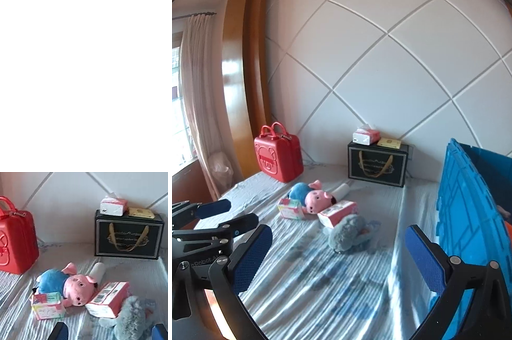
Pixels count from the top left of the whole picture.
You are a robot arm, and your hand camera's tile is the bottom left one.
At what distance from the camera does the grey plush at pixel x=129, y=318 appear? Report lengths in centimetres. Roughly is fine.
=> 42 centimetres
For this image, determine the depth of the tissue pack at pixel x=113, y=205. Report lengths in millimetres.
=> 633 millimetres
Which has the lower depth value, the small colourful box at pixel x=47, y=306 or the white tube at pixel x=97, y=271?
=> The small colourful box
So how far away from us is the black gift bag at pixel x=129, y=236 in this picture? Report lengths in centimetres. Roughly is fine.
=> 70 centimetres
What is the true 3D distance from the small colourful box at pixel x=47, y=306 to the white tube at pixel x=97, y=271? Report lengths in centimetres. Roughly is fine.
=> 23 centimetres
